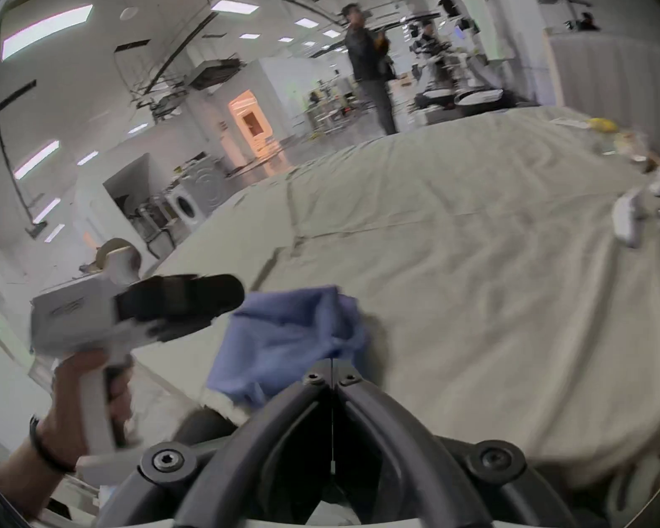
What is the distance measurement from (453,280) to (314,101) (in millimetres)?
6477

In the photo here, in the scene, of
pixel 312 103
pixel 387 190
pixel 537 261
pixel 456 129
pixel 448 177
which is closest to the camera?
pixel 537 261

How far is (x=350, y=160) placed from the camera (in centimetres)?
85.1

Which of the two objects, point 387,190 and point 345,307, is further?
point 387,190

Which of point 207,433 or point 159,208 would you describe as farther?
point 159,208

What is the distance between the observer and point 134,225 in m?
5.568

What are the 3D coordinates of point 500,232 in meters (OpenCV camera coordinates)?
(0.254, -0.046, 0.295)

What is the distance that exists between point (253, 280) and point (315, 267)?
142mm

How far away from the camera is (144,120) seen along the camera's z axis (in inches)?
193.18

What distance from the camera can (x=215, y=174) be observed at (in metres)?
2.624

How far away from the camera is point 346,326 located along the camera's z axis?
0.852ft

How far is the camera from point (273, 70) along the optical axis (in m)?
5.416

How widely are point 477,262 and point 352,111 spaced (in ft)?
22.115

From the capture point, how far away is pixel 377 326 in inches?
11.06

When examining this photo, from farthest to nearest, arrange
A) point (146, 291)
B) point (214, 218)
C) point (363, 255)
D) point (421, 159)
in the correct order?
point (214, 218)
point (421, 159)
point (363, 255)
point (146, 291)

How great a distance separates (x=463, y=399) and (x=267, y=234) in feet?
1.888

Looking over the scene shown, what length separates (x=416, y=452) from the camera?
0.050 m

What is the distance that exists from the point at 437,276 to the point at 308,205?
462 millimetres

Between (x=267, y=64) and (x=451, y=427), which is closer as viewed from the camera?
(x=451, y=427)

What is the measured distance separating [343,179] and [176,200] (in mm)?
2732

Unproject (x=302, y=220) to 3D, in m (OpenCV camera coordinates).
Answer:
(-0.071, -0.111, 0.600)

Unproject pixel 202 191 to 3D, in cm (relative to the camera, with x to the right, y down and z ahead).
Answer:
(-151.5, -85.6, 247.5)

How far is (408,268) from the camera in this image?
1.075 ft
